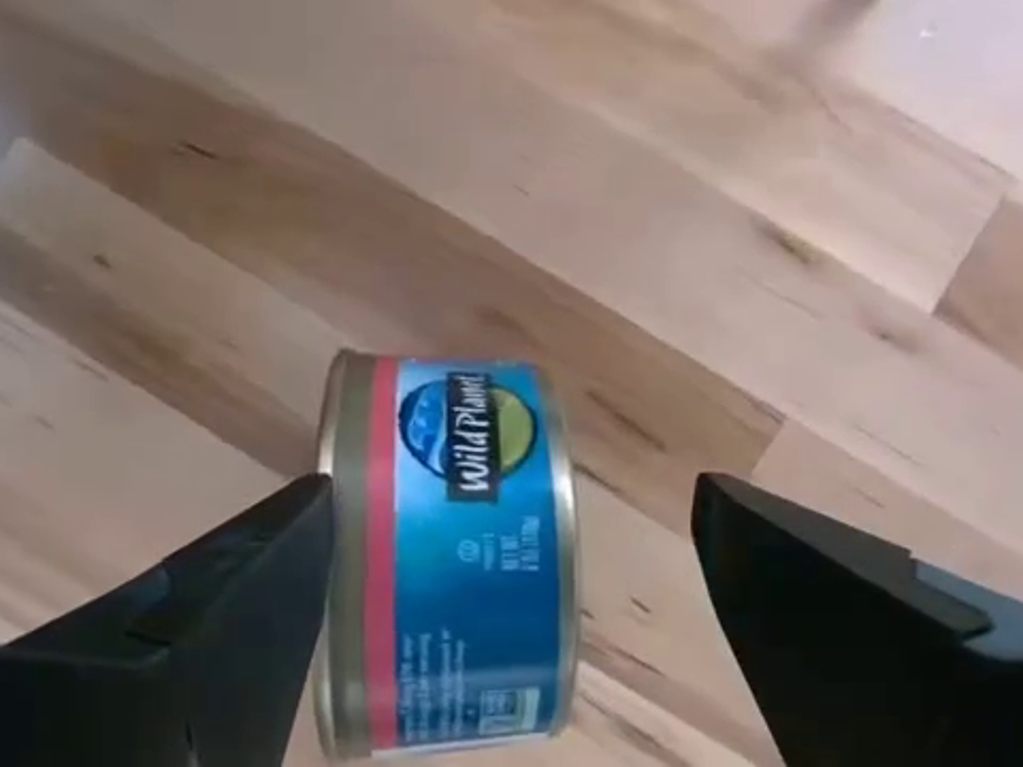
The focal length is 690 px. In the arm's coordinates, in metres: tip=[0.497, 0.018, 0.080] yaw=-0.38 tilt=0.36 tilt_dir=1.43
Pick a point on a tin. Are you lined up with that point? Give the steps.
Tin: at (446, 659)
Where the gripper would land: (525, 495)
Gap right in the picture ~ -0.012 m
Gap up in the picture ~ -0.025 m
Picture right, in the arm's axes = (cos(yaw), sin(yaw)) = (cos(-0.38), sin(-0.38)) = (0.929, -0.371)
Picture up, in the arm's axes = (-sin(yaw), cos(yaw)) = (0.371, 0.929)
Move = gap right * picture right + gap up * picture up = -0.012 * (0.929, -0.371) + (-0.025) * (0.371, 0.929) = (-0.020, -0.019) m
Target = tip + move = (0.497, 0.018) + (-0.020, -0.019) = (0.477, -0.001) m
Distance to move = sqrt((-0.020)**2 + (-0.019)**2) = 0.028 m
Lined up (within 0.02 m)? 0.028 >= 0.02, so no
